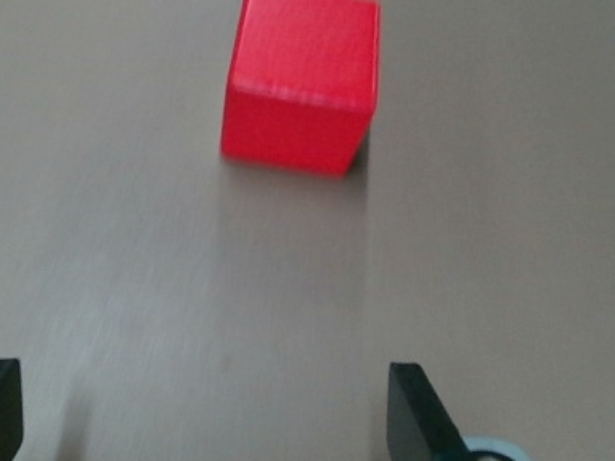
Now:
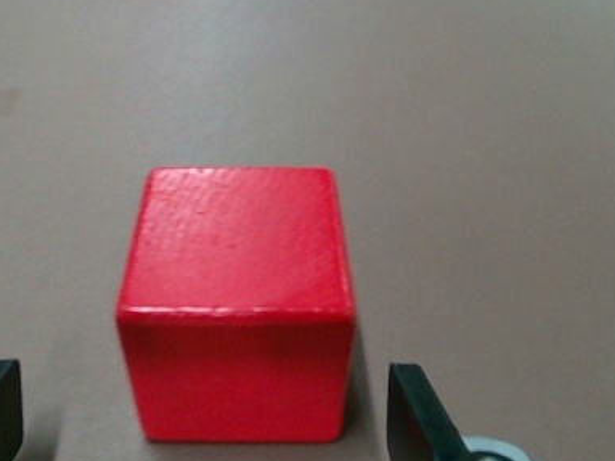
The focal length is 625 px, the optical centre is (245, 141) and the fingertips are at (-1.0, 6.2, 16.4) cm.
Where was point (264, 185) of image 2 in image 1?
[329, 5]
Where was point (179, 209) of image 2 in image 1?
[269, 14]
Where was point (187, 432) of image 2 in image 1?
[249, 154]
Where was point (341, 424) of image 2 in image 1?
[348, 167]
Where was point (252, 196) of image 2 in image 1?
[320, 13]
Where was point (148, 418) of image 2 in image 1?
[226, 143]
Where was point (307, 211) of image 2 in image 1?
[355, 31]
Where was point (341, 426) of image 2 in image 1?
[347, 168]
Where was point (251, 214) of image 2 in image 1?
[318, 26]
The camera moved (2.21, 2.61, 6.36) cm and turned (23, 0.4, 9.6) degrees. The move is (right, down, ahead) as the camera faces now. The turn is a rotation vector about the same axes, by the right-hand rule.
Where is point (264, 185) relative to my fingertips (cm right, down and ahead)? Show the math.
Same point in image 1: (329, 5)
Lens distortion: small
Without the rotation = (329, 5) rotated by (-23, -0.4, -9.6) degrees = (321, 246)
Disparity in y = 246 - 185 = 61 px
Pixels from centre = 246 - 141 = 105 px
Depth = (focal length · move down - pixels from centre · move ahead) / disparity = (625 · 2.61 - 105 · 6.36) / 61 = (1631.25 - 667.8) / 61 = 963.45 / 61 = 15.8 cm
Right of the camera = (x - centre x) · depth / focal length = (264 - 245) · 15.8 / 625 = 0.5 cm
Down from the camera = (y - centre y) · depth / focal length = (185 - 141) · 15.8 / 625 = 1.1 cm
Offset = (right, down, depth) - fingertips = (0.5, 1.1, 15.8) - (-1.0, 6.2, 16.4) = (1.5, -5.1, -0.6) cm
Between the fingers? no
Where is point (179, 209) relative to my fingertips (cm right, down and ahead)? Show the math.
Same point in image 1: (269, 14)
Lens distortion: small
Without the rotation = (269, 14) rotated by (-23, -0.4, -9.6) degrees = (264, 265)
Disparity in x = 264 - 179 = 85 px
Pixels from centre = 264 - 245 = 19 px
Depth = (focal length · move right - pixels from centre · move ahead) / disparity = (625 · 2.21 - 19 · 6.36) / 85 = (1381.25 - 120.84) / 85 = 1260.41 / 85 = 14.8 cm
Right of the camera = (x - centre x) · depth / focal length = (179 - 245) · 14.8 / 625 = -1.6 cm
Down from the camera = (y - centre y) · depth / focal length = (209 - 141) · 14.8 / 625 = 1.6 cm
Offset = (right, down, depth) - fingertips = (-1.6, 1.6, 14.8) - (-1.0, 6.2, 16.4) = (-0.6, -4.6, -1.6) cm
Between the fingers? no
